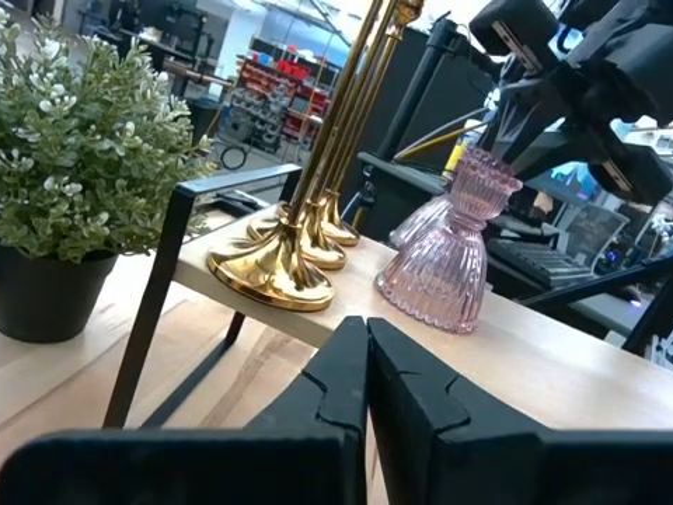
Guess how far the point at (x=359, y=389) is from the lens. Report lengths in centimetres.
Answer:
Approx. 7.0 centimetres
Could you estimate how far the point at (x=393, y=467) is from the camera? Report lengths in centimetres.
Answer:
Approx. 7.8 centimetres
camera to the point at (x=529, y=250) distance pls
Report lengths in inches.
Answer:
Approx. 42.9 inches
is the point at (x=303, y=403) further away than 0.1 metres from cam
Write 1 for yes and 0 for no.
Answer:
0
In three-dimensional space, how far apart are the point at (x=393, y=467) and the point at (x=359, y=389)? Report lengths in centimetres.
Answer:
Approx. 1.9 centimetres
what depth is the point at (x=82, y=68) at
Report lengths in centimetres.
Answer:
Approx. 27.1 centimetres
